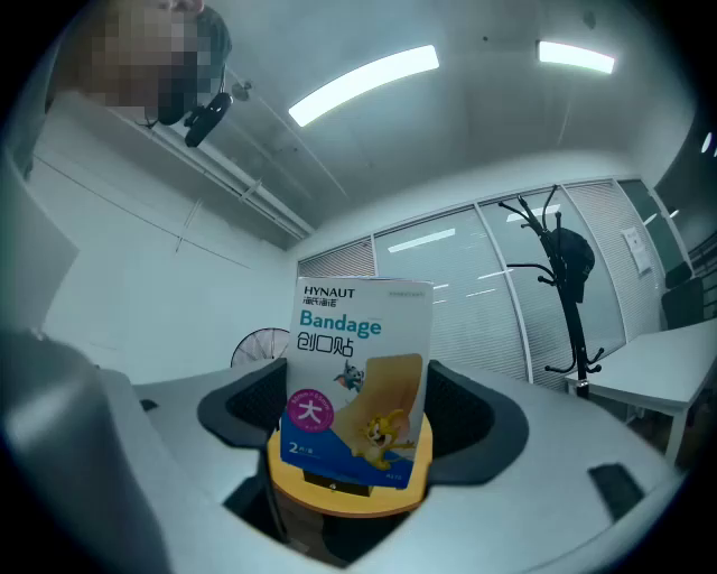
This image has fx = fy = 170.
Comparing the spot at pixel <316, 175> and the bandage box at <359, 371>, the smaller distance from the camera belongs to the bandage box at <359, 371>.
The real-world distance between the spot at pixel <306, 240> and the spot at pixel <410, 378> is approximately 2.4 m.
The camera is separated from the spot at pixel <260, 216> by 2.2 m.
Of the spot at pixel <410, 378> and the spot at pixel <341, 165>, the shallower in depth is the spot at pixel <410, 378>.
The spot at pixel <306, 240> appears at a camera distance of 2.3 m.
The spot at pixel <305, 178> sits 2.3 m from the camera.
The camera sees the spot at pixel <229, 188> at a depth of 1.4 m.
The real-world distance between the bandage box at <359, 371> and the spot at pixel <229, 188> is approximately 2.1 m.
